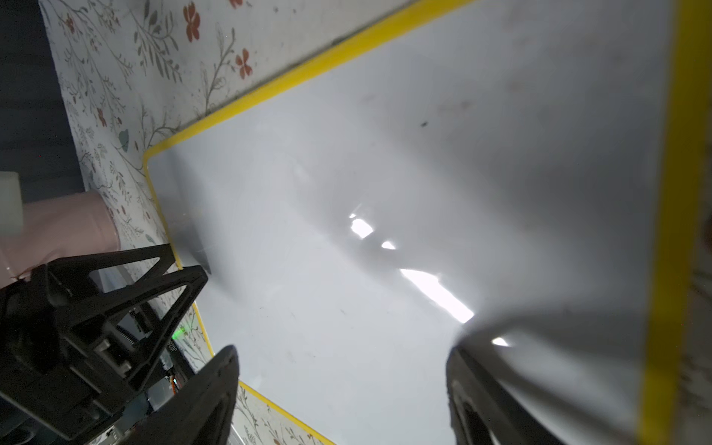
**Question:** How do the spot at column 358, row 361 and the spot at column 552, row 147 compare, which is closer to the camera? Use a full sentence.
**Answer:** Weighing the spot at column 358, row 361 against the spot at column 552, row 147 for camera distance, the nearer is the spot at column 552, row 147.

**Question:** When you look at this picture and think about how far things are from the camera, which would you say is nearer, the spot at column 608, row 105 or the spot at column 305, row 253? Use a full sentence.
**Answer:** Between the spot at column 608, row 105 and the spot at column 305, row 253, the one more in the foreground is the spot at column 608, row 105.

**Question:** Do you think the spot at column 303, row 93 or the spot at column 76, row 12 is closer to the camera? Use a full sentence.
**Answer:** Of the spot at column 303, row 93 and the spot at column 76, row 12, the one in front from the camera's view is the spot at column 303, row 93.

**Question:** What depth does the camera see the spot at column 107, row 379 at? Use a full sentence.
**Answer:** As far as I can tell, the spot at column 107, row 379 is 13.7 centimeters from the camera.

